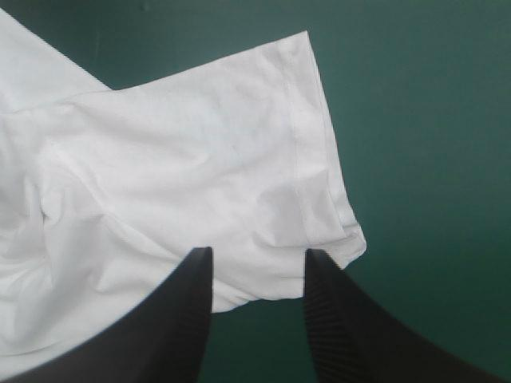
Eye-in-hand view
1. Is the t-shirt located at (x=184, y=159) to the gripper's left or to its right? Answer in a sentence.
Pretty sure it's left.
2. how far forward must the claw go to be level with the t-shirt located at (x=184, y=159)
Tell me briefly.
Roughly 6.0 inches.
